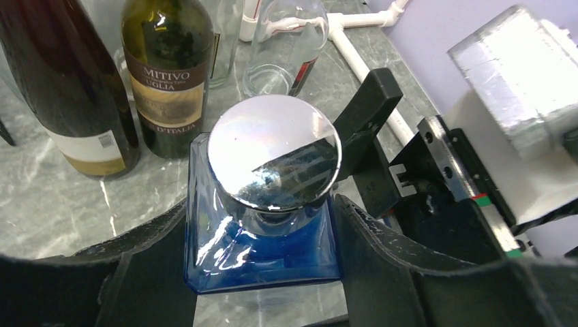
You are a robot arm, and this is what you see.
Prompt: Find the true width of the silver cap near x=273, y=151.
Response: About 4.2 centimeters.

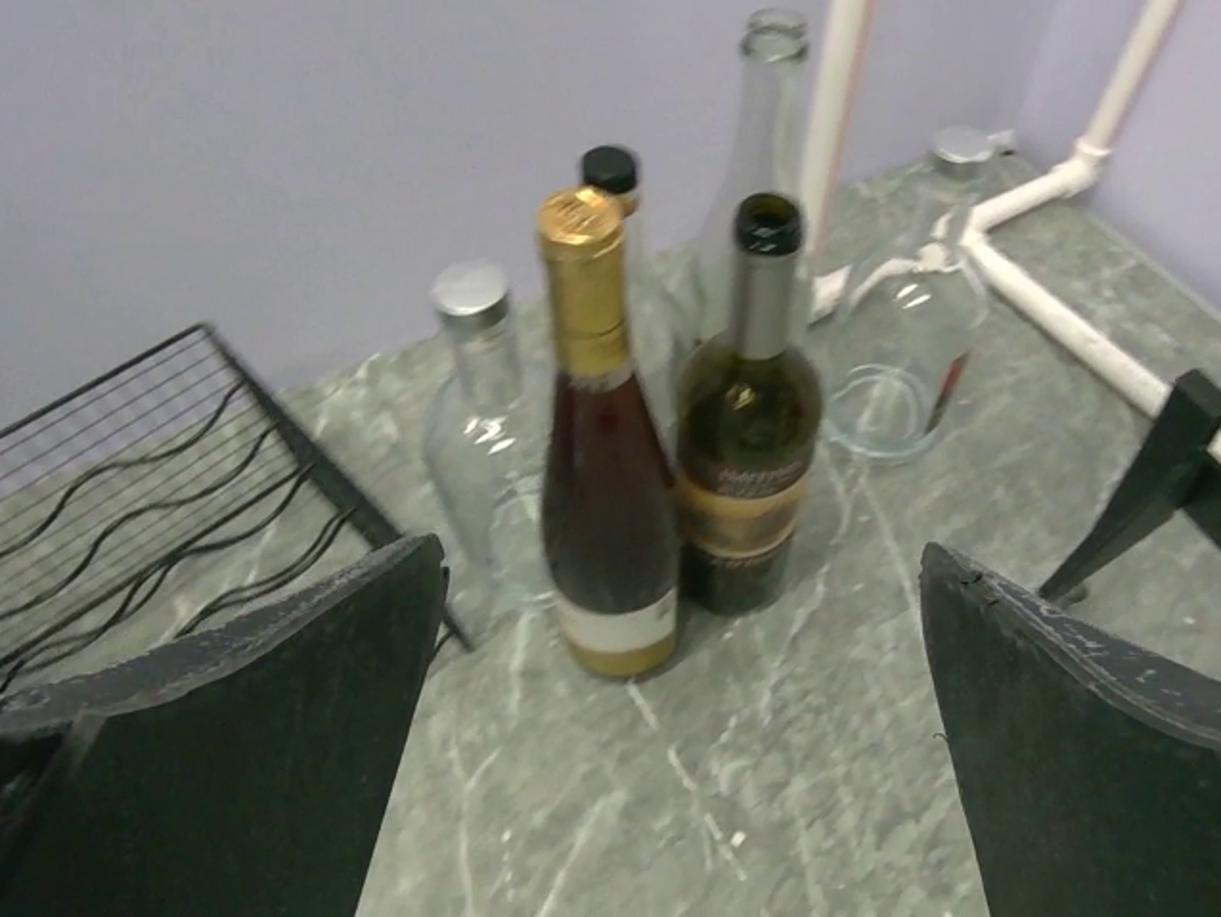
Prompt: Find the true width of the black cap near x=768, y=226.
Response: About 2.6 centimeters.

